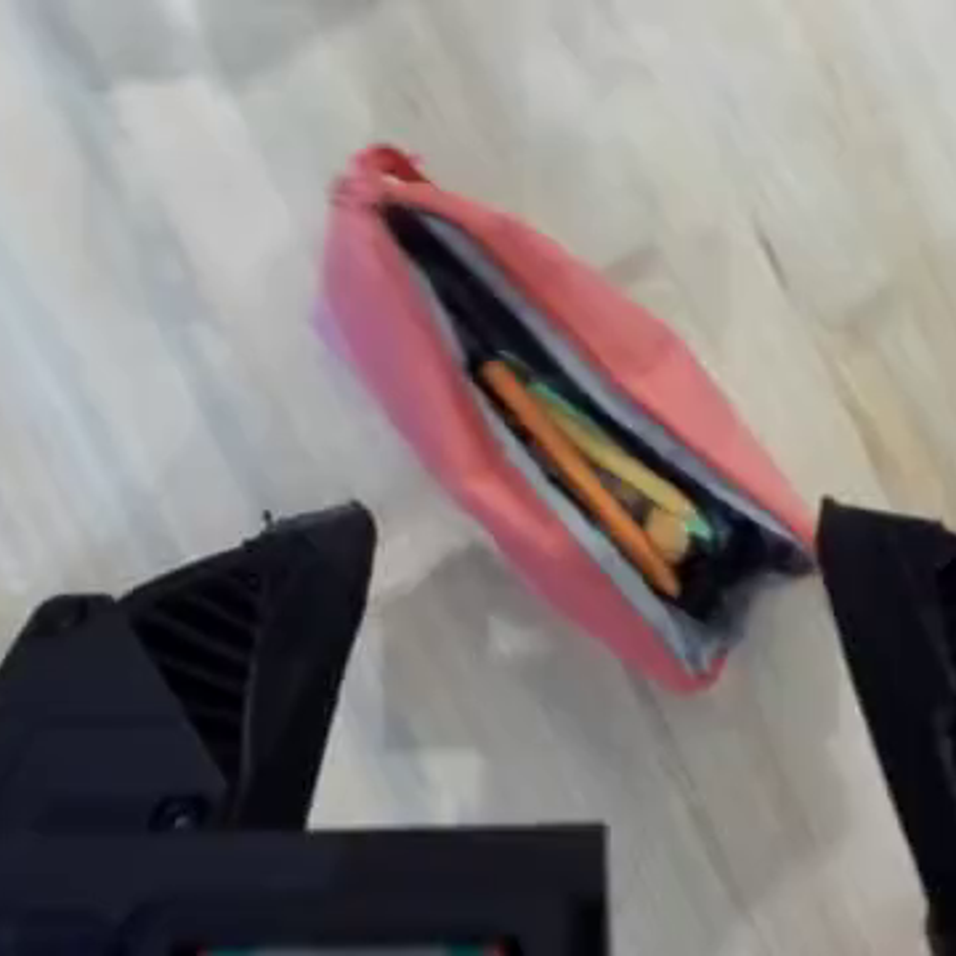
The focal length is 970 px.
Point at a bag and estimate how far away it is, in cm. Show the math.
Position in the image: (558, 410)
Edges: (336, 194), (745, 603)
Size in pixels = √((745 − 336)² + (603 − 194)²) = 578 px
Physical size ≈ 21.6 cm
Distance = focal length × physical size ÷ size in pixels = 970 × 21.6 ÷ 578 = 36.2 cm
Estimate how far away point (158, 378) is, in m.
0.406
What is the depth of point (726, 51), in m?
0.427
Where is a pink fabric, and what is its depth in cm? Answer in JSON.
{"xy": [375, 317], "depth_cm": 34.2}
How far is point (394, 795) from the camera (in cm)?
40.9
